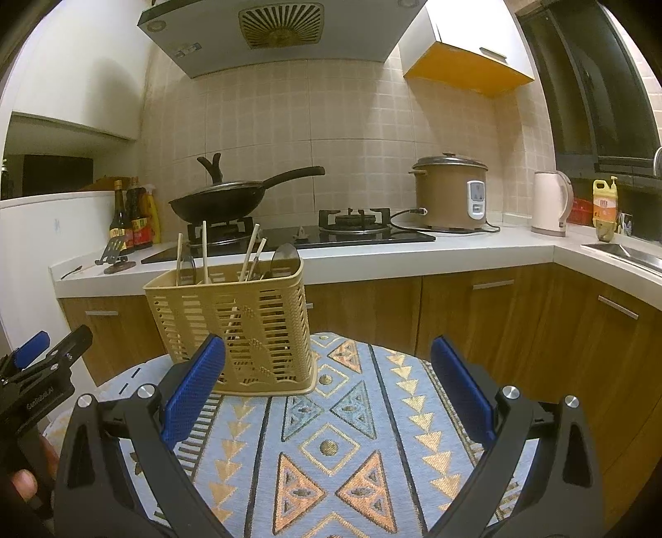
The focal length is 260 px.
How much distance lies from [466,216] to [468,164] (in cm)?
16.6

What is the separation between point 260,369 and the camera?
25.7 cm

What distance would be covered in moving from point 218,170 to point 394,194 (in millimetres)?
705

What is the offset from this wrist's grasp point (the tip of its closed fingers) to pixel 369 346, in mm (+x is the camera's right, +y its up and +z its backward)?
(55, -74, -223)

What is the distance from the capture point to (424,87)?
2.941ft

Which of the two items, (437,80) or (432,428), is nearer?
(432,428)

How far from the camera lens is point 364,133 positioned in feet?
3.093

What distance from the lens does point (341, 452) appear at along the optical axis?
18.7 cm

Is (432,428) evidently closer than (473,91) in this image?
Yes

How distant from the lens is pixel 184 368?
7.9 cm

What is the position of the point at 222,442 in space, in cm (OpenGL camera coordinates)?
(-10.8, -17.4, -19.6)

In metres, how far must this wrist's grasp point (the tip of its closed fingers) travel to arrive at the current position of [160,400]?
0.088

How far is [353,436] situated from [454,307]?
425mm

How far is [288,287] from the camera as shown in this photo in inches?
9.01

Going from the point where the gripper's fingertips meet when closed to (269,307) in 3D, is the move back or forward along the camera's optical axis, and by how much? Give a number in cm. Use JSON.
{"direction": "forward", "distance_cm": 10.4}

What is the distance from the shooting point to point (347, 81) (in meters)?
0.870

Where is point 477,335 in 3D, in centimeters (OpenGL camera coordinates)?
(38.3, -17.2, -56.5)

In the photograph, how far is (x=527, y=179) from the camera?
2.834 ft

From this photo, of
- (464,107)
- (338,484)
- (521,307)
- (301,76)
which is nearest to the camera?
(338,484)

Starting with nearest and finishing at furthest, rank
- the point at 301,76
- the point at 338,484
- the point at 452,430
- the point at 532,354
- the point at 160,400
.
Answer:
the point at 160,400 < the point at 338,484 < the point at 452,430 < the point at 532,354 < the point at 301,76

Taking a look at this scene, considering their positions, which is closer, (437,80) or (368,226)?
(368,226)

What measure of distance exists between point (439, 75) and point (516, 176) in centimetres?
59.7

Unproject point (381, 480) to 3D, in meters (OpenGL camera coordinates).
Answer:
(0.043, -0.175, -0.154)

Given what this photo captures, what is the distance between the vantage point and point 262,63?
807 millimetres

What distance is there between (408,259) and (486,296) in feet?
0.834

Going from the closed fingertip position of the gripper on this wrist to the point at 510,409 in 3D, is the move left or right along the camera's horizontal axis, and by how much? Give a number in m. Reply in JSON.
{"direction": "right", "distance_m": 0.054}

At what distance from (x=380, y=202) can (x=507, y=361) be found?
78.0 centimetres
